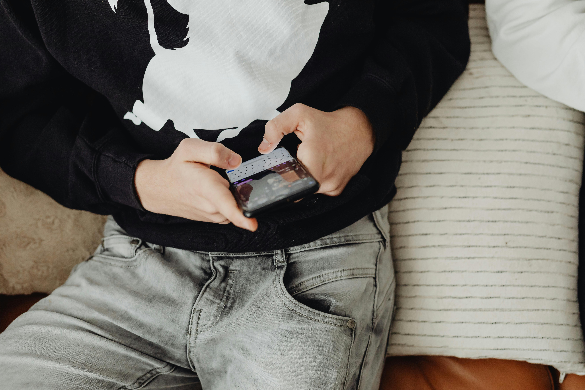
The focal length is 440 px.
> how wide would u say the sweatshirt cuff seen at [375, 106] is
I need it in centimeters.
Best guess: 6.6 centimeters.
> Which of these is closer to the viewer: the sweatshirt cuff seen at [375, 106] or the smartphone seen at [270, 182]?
That's the smartphone.
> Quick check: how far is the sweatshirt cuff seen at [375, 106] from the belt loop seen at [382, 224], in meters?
Around 0.137 meters, point to point.
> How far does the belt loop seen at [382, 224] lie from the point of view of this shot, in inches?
The depth is 20.0 inches.
